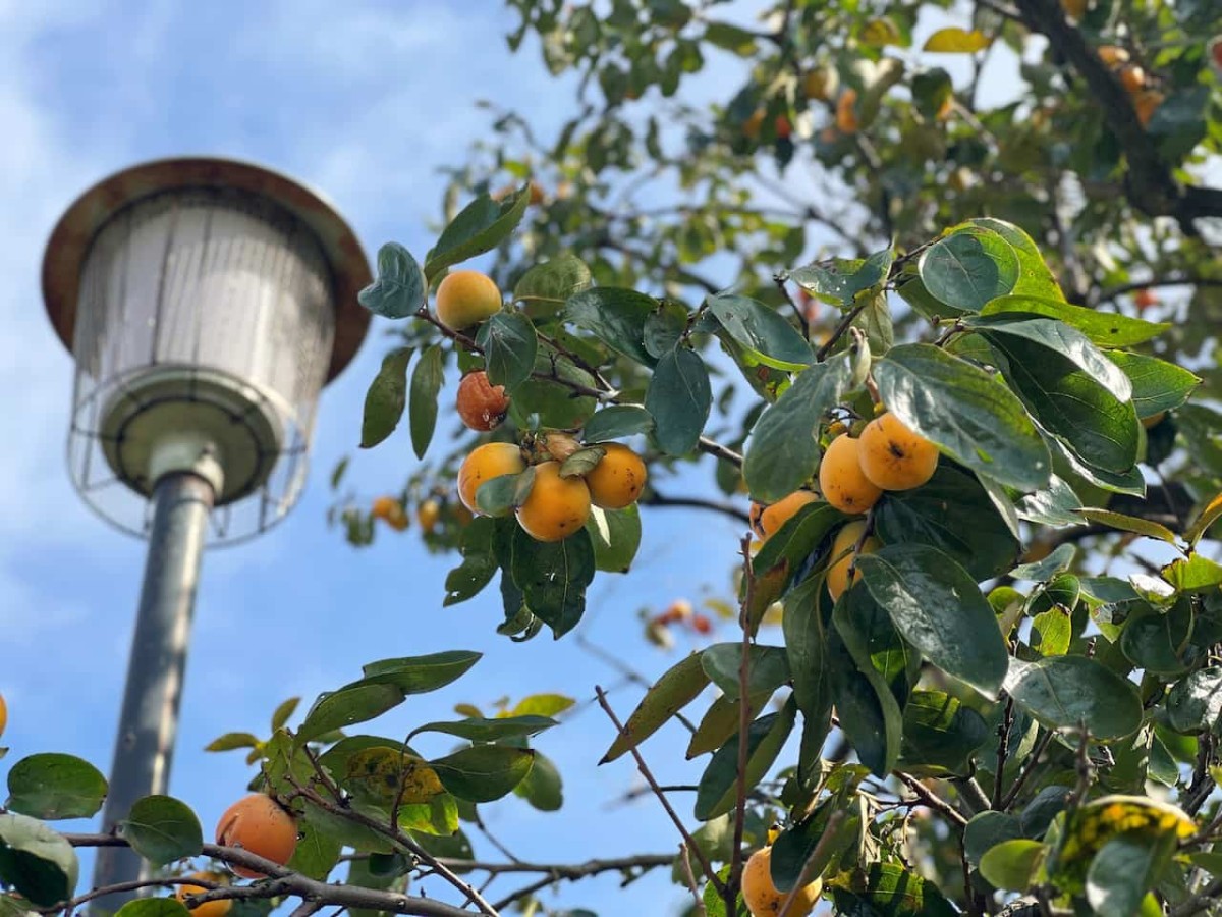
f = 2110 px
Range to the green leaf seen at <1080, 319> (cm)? roughly 149.6 centimetres
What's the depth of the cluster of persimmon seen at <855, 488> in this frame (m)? roughly 1.415 metres
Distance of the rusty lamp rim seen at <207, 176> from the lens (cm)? roughly 277.8 centimetres
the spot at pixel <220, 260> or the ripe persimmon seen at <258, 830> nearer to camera the ripe persimmon seen at <258, 830>
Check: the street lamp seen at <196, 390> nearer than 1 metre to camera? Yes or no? no
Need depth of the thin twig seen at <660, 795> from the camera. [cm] roughly 146.3 centimetres
